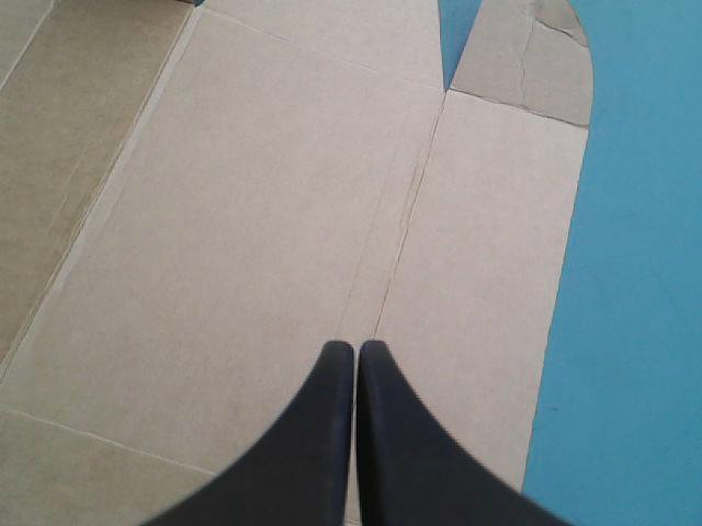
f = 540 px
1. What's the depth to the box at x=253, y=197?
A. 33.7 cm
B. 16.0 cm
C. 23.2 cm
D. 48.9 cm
A. 33.7 cm
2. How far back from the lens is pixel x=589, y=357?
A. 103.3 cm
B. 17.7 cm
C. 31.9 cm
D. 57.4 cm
C. 31.9 cm
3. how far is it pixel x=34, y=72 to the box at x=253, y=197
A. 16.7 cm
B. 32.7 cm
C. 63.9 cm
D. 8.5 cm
A. 16.7 cm
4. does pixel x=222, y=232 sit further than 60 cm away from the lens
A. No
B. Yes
A. No
